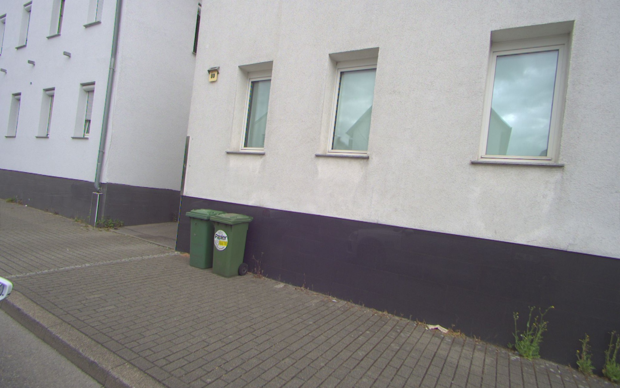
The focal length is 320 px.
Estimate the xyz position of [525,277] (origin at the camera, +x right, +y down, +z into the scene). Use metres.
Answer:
(2.29, 0.77, 3.40)

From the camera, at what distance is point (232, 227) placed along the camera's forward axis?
480 cm

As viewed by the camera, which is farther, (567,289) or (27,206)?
(27,206)

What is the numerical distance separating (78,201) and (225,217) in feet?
19.1

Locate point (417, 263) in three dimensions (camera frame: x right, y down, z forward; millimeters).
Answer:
(1310, 717, 3938)

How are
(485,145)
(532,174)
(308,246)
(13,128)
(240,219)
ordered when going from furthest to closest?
(13,128), (240,219), (308,246), (485,145), (532,174)

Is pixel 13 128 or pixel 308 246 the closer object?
pixel 308 246

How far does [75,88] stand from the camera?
8759 millimetres

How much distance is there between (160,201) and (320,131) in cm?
619

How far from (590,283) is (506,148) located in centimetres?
161

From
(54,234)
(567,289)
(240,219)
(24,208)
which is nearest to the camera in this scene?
(567,289)

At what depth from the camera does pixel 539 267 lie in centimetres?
335

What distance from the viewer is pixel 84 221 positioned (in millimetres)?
7731

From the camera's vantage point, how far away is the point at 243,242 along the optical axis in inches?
198

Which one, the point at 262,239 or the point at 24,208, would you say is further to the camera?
the point at 24,208

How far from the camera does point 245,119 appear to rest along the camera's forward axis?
5.89m

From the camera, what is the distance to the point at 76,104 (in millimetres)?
8661

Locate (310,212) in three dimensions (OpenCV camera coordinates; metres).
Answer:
(-0.01, 0.14, 4.78)

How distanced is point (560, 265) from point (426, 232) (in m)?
1.34

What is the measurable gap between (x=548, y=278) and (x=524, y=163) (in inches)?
49.3

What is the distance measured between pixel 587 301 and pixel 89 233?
862cm

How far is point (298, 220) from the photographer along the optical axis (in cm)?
483

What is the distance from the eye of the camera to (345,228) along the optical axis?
14.6ft
